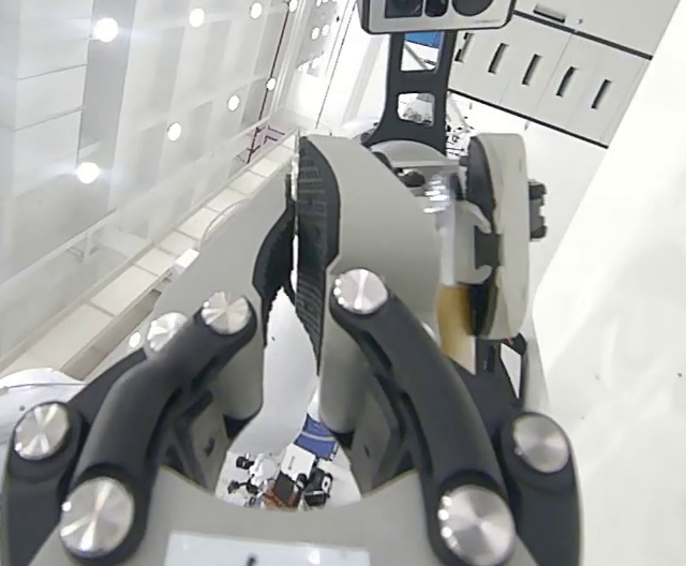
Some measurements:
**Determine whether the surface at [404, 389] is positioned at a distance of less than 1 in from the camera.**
nope

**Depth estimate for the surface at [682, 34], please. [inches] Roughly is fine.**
around 17 in

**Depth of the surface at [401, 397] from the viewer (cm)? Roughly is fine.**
around 8 cm

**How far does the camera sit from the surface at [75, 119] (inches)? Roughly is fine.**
around 145 in

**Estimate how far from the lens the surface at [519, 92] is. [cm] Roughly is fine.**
around 202 cm

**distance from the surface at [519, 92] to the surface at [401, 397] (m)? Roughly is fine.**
around 2.20 m

